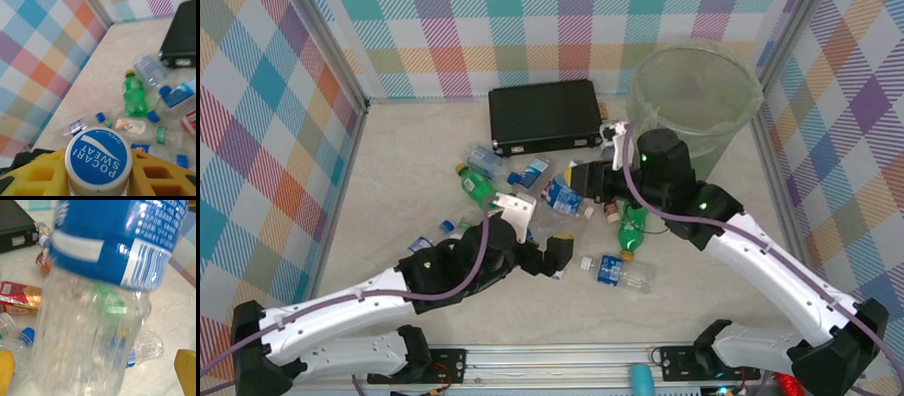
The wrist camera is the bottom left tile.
- How much further along its pointing direction must the tool tip go to reach the level of the red snack box located at (17, 298)? Roughly is fine. Say it as you would aloud.
- Twenty centimetres.
- How far do I need to slide sideways to line up with the red snack box located at (17, 298)? Roughly is fine. Say it as you would aloud.
- Left fourteen centimetres.
